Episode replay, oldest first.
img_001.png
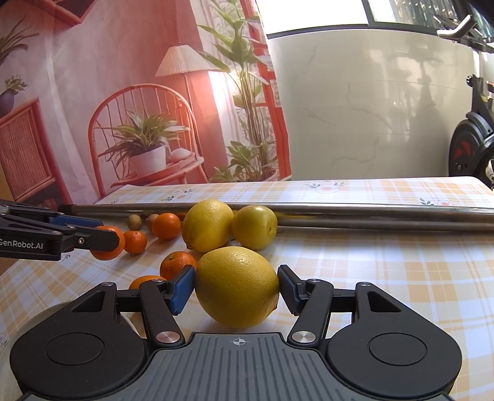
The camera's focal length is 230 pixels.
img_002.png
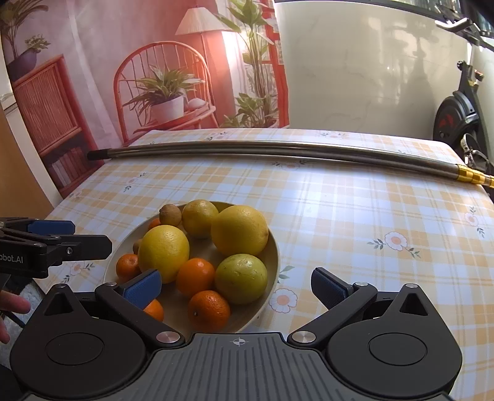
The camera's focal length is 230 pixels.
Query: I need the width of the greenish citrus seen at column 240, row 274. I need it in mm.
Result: 46mm
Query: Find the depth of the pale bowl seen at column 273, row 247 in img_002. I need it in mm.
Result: 225mm
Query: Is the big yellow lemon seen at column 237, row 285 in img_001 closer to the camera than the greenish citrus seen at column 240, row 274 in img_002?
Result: Yes
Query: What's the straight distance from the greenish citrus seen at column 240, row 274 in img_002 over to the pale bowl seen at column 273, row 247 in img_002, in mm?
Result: 53mm
